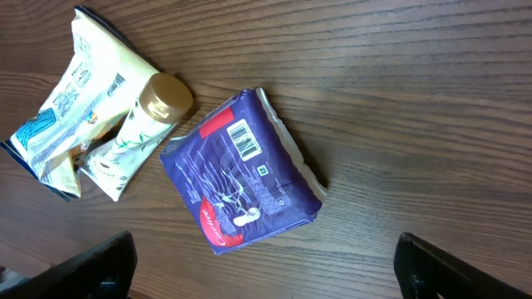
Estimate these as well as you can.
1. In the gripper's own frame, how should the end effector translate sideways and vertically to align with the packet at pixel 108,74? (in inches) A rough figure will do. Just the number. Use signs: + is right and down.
-7, -1
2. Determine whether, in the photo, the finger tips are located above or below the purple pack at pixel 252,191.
below
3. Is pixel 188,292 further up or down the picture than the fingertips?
down
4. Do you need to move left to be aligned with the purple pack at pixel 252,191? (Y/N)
Y
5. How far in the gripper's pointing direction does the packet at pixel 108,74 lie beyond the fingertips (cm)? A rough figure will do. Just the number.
23
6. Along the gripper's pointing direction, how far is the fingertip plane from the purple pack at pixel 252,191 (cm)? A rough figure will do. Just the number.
13
